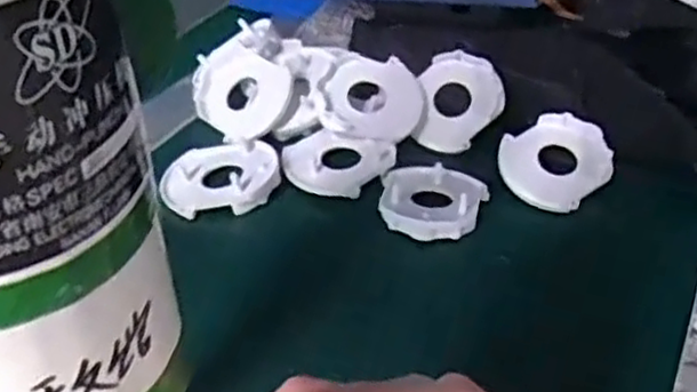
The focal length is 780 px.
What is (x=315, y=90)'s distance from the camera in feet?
1.687

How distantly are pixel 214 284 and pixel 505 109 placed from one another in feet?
0.713

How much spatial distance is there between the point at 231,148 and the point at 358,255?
105 millimetres

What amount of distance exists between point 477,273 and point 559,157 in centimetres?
9.1

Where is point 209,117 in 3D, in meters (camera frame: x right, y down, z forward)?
(-0.092, -0.053, 0.539)

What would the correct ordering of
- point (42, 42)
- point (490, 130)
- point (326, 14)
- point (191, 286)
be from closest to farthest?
point (42, 42) → point (191, 286) → point (490, 130) → point (326, 14)

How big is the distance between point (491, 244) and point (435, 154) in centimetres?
7.1

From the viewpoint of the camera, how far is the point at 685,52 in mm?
528

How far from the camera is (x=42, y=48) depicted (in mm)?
87

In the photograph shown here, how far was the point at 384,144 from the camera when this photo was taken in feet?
1.663

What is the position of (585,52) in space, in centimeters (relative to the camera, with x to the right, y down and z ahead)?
(15.9, -9.7, 51.3)

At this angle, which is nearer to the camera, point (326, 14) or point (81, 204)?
point (81, 204)

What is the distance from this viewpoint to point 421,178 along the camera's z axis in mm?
493

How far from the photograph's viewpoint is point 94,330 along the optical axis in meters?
0.111

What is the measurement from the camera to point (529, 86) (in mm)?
516

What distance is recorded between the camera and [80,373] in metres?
0.112

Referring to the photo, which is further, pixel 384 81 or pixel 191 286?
pixel 384 81

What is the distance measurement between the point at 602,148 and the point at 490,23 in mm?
114

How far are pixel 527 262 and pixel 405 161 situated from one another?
0.102m

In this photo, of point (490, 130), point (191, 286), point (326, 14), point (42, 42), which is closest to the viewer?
point (42, 42)

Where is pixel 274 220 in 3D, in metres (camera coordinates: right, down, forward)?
(-0.043, 0.014, 0.478)

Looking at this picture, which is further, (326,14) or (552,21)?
(326,14)

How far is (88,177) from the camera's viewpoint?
99 mm
